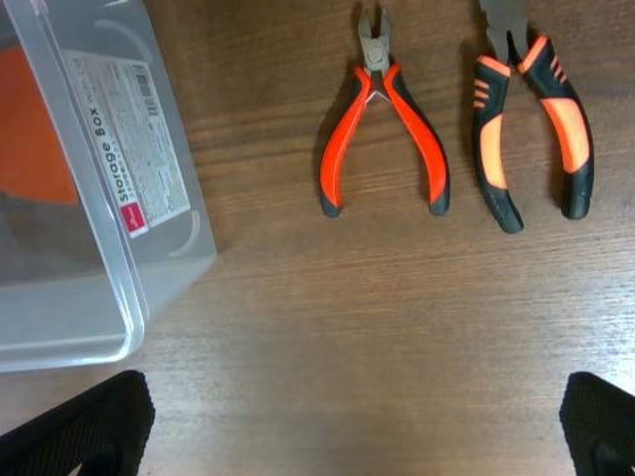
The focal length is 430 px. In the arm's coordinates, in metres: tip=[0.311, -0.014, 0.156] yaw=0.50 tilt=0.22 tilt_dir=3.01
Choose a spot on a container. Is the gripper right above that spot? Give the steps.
Container: at (60, 275)
Spot straight below the gripper: (407, 214)
Offset right in the image ~ -0.253 m
Offset up in the image ~ -0.060 m
Image right, in the arm's axes = (cos(yaw), sin(yaw)) = (cos(0.50), sin(0.50)) = (0.878, 0.479)
Image up, in the arm's axes = (-sin(yaw), cos(yaw)) = (-0.479, 0.878)
Move = offset right * image right + offset up * image up = -0.253 * (0.878, 0.479) + (-0.060) * (-0.479, 0.878) = (-0.193, -0.174) m
New position = tip + move = (0.311, -0.014) + (-0.193, -0.174) = (0.118, -0.188) m
Length of the move = sqrt((-0.193)**2 + (-0.174)**2) = 0.260 m
Lined up (within 0.02 m)? 0.260 >= 0.02, so no
